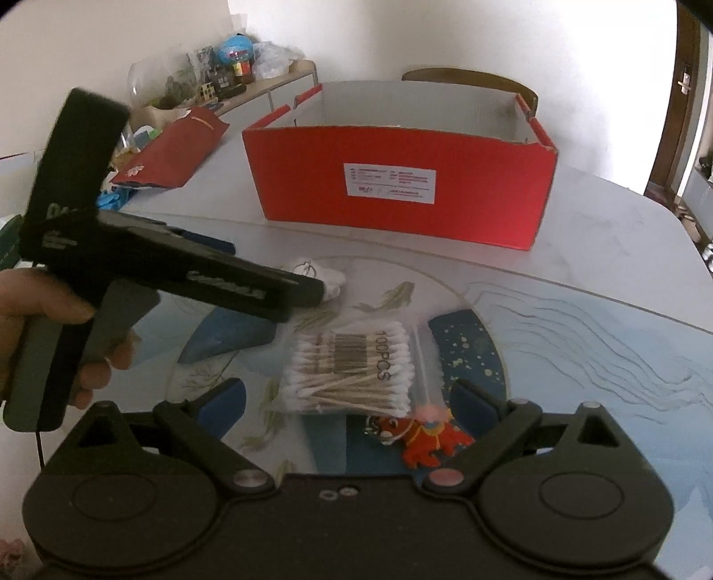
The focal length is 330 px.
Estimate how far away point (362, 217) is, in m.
0.313
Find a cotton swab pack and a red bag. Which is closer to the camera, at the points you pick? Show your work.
Cotton swab pack: at (357, 369), depth ≈ 18.1 cm
Red bag: at (172, 158), depth ≈ 47.6 cm
Comparison: 18.1 < 47.6
Closer: cotton swab pack
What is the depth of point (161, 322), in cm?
26.7
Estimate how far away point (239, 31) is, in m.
0.925
